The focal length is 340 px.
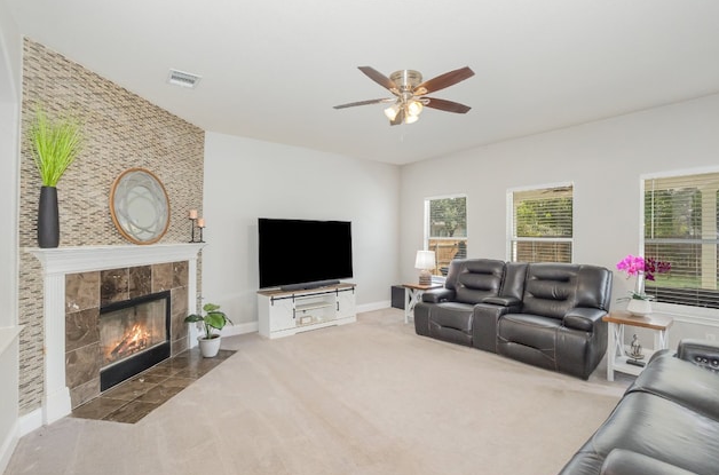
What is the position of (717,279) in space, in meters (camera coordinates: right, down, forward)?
(3.57, 0.42, 3.42)

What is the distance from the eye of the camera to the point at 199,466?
2026 mm

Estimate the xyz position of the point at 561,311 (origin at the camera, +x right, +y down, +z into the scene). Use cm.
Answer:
(224, 83, 381)

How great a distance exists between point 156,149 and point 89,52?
120 cm

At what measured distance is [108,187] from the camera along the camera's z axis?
10.2ft

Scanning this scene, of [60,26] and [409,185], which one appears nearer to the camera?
[60,26]

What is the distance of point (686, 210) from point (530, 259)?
1.73 meters

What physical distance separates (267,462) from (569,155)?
15.2 ft

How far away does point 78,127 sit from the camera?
280 centimetres

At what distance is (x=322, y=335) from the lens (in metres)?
4.69

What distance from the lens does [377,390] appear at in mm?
3011

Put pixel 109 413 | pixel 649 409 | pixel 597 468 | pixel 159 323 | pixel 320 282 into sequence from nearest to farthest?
pixel 597 468, pixel 649 409, pixel 109 413, pixel 159 323, pixel 320 282

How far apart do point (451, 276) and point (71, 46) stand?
15.3 ft

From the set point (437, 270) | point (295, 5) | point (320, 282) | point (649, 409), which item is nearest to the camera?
point (649, 409)

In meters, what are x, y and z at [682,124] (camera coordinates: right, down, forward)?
(3.33, -1.17, 3.54)

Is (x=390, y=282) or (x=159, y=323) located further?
(x=390, y=282)

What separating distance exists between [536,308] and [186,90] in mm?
4381

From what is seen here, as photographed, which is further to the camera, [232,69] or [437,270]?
[437,270]

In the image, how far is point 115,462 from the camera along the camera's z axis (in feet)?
6.75

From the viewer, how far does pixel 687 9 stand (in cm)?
205

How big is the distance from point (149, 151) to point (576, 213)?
16.5 feet

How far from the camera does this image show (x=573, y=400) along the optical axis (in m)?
2.84

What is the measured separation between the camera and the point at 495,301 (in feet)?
13.4
